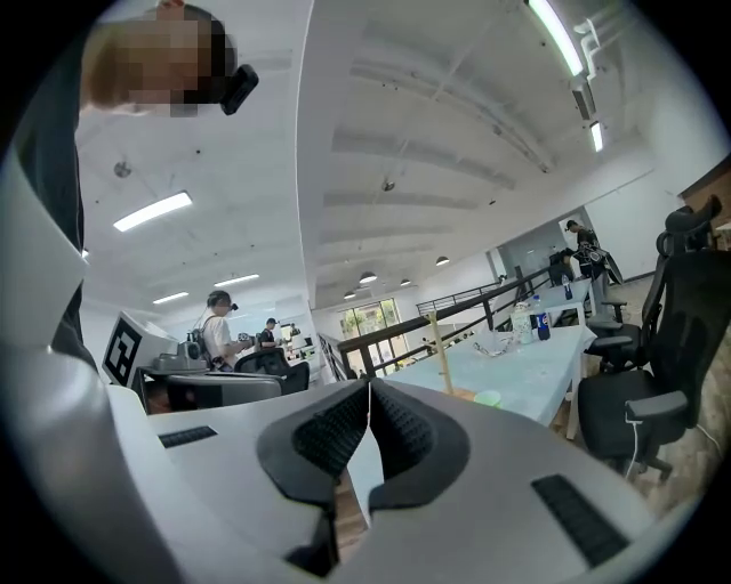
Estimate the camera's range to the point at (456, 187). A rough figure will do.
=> About 409 cm.
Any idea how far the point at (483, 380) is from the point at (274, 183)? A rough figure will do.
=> I'd say 381 cm.
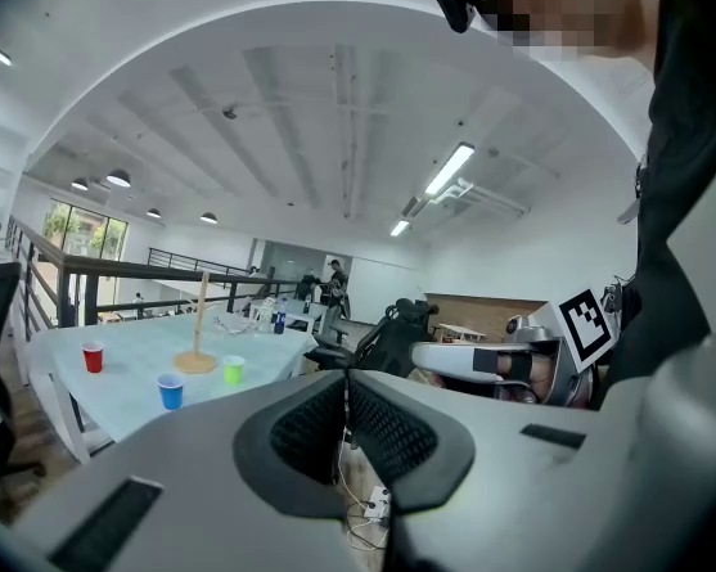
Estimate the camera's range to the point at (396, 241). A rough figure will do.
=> About 629 cm.
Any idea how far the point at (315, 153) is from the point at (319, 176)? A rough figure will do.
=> I'd say 96 cm.
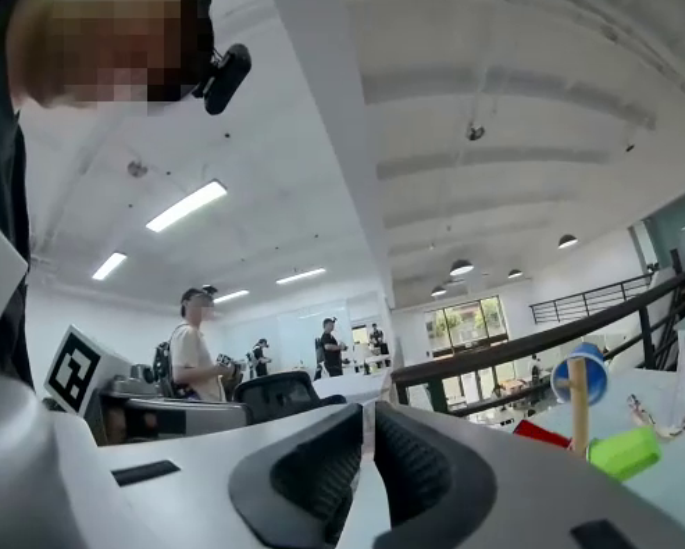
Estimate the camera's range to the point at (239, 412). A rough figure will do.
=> About 15 cm.
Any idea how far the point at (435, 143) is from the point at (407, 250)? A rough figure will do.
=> I'd say 336 cm.
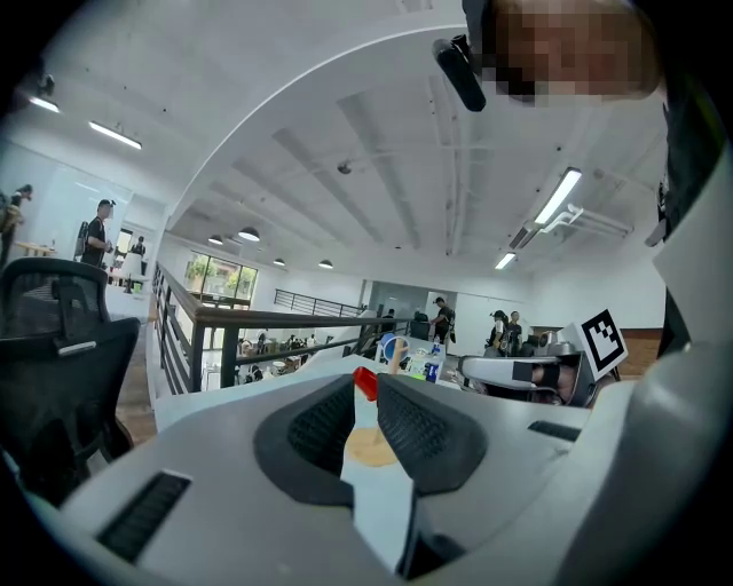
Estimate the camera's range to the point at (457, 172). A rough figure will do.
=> About 234 cm.
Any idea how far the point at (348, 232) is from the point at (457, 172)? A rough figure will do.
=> I'd say 456 cm.
